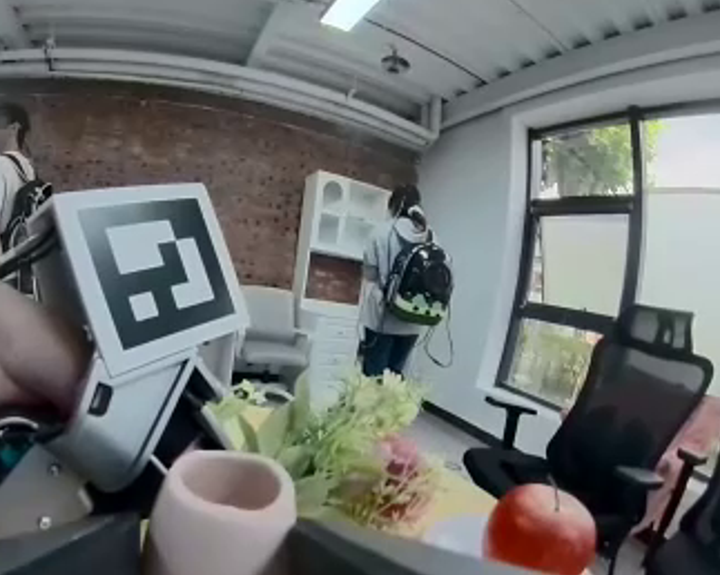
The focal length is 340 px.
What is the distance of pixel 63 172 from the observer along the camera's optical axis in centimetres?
192.1

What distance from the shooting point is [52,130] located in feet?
6.068

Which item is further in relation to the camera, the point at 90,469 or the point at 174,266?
the point at 174,266

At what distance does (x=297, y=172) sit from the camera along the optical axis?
3.011 metres

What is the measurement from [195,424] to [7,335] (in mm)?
85

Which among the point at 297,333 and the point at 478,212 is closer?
the point at 297,333

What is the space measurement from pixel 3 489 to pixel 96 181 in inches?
113.97

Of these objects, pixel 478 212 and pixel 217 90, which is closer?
pixel 217 90

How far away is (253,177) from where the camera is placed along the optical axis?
2.789m

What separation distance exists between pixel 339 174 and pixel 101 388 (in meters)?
3.340

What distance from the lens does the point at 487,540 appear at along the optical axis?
0.716 ft

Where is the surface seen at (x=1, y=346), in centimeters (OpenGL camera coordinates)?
(-12.4, -1.5, -7.3)

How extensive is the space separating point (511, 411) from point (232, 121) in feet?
9.266

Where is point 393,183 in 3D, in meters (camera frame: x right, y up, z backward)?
(0.360, 1.034, -3.580)

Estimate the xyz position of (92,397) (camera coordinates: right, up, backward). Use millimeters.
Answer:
(-81, -33, -78)

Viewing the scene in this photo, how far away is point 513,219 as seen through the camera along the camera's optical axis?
2.935 meters

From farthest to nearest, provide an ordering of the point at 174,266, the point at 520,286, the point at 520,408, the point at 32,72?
the point at 520,286 > the point at 32,72 > the point at 520,408 > the point at 174,266

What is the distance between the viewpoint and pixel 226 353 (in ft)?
7.612

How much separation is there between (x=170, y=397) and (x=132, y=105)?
310.2cm

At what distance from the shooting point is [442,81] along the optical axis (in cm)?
305.4

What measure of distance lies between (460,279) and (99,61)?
3361 millimetres

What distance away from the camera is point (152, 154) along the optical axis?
232.3cm

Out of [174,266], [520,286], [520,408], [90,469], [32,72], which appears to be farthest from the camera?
[520,286]
